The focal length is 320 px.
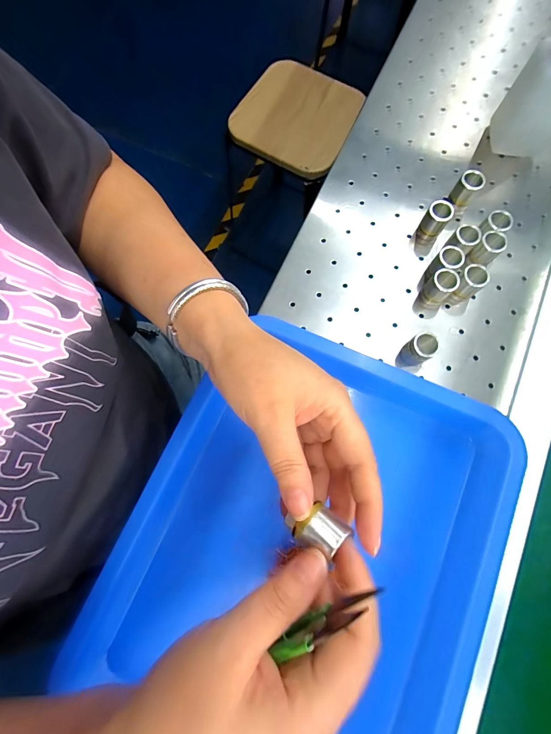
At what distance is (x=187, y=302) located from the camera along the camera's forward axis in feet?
0.659

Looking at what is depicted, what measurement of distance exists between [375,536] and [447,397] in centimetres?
15.1

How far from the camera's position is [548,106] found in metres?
0.294

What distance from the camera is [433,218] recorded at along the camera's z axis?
300 mm

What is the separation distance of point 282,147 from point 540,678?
3.341ft

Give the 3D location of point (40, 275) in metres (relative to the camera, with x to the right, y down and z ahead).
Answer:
(-0.126, -0.049, 0.170)

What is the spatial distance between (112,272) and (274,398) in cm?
17.2

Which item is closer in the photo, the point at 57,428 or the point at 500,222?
the point at 57,428

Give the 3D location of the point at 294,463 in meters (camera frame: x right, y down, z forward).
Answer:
(0.010, 0.049, 0.163)

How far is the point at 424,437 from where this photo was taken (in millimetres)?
277

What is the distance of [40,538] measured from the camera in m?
0.194

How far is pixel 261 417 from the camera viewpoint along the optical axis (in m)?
0.166

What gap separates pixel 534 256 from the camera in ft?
1.037

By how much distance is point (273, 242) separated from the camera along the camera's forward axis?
1.102 m

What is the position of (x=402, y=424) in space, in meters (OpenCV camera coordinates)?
(0.114, 0.052, 0.285)

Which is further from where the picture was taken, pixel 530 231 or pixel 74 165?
pixel 530 231

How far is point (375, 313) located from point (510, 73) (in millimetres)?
351

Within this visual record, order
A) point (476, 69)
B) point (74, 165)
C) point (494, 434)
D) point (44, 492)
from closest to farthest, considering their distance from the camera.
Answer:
point (44, 492), point (74, 165), point (494, 434), point (476, 69)

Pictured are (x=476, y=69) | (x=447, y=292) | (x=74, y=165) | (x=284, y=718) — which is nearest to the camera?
(x=284, y=718)

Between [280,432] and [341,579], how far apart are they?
0.072m

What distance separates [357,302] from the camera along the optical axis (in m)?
0.312

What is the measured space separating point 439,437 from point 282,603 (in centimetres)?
19.6

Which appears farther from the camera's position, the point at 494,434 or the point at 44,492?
the point at 494,434
